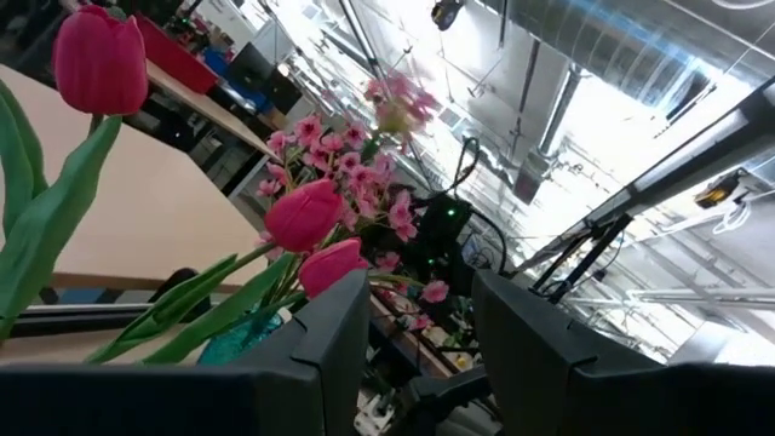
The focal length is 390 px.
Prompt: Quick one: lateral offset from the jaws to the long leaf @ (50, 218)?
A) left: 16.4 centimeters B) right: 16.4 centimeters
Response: A) left: 16.4 centimeters

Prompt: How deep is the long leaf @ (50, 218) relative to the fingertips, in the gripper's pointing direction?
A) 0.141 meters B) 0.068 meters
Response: B) 0.068 meters

